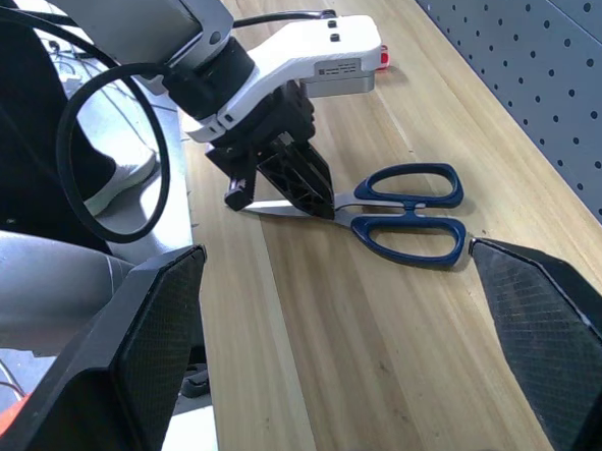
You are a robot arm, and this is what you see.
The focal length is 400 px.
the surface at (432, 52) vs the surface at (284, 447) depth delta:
175 mm
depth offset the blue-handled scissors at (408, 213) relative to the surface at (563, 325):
224 mm
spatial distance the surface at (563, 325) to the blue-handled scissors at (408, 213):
228 mm
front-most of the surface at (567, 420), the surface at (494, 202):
the surface at (567, 420)
